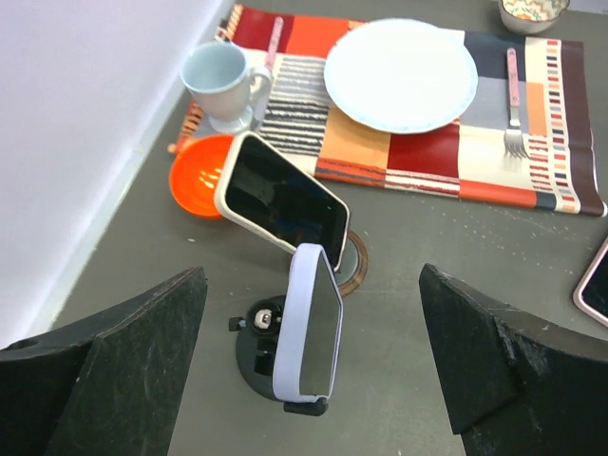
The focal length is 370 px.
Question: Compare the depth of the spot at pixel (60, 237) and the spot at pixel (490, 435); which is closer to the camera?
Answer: The spot at pixel (490, 435).

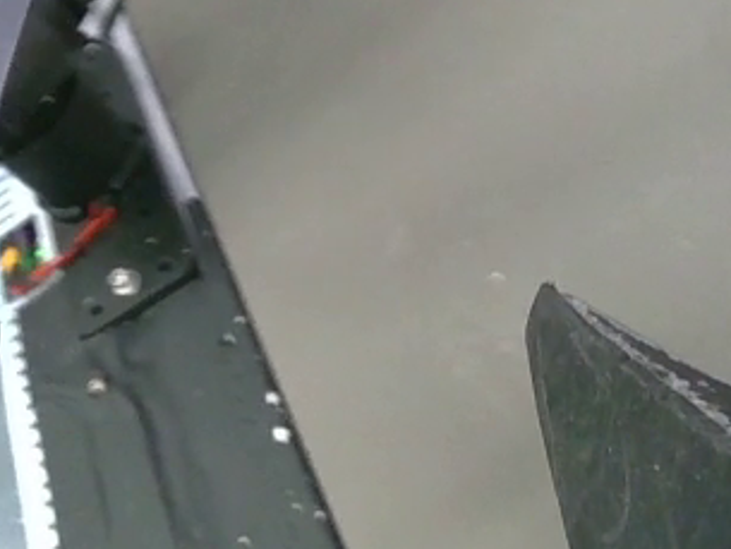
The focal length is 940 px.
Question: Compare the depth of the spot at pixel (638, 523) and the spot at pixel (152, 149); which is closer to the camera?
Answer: The spot at pixel (638, 523).

